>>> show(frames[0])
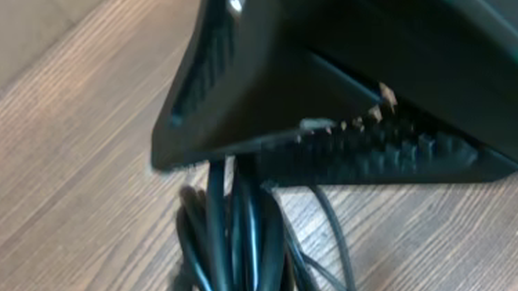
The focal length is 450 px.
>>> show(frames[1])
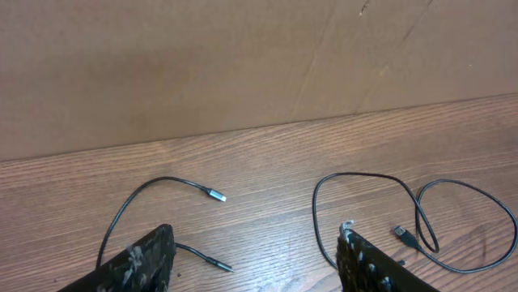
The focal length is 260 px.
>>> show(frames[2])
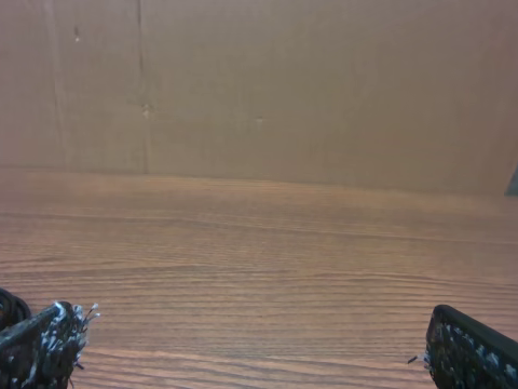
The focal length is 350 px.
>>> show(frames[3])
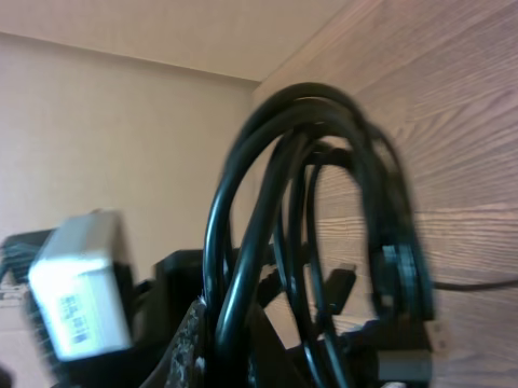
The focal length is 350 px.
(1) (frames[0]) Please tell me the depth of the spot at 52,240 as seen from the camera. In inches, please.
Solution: 17.3 inches
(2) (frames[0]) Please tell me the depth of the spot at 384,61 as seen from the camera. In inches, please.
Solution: 2.4 inches
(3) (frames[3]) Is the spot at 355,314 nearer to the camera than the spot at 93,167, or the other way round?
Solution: The spot at 355,314
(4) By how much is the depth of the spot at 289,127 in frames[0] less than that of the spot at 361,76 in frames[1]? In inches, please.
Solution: 14.1 inches
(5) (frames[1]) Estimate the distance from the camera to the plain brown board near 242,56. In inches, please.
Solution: 13.4 inches
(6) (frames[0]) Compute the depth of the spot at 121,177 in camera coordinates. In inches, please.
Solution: 18.0 inches
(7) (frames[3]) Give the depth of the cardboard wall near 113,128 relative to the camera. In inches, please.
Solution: 32.9 inches
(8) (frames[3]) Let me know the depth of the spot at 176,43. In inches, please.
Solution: 29.4 inches
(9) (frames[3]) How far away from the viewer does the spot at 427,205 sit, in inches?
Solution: 18.5 inches
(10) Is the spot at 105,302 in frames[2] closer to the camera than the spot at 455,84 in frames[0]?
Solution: No
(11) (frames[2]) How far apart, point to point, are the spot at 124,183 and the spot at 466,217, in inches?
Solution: 22.3 inches
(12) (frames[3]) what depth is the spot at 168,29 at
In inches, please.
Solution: 27.3 inches
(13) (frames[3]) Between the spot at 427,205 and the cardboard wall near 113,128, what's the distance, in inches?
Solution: 27.8 inches
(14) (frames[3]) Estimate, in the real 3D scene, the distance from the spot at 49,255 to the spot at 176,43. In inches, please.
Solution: 28.9 inches
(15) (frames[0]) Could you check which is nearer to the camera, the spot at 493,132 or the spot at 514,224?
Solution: The spot at 493,132
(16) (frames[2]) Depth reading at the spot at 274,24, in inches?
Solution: 21.0 inches
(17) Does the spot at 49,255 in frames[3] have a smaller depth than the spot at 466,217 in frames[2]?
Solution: Yes
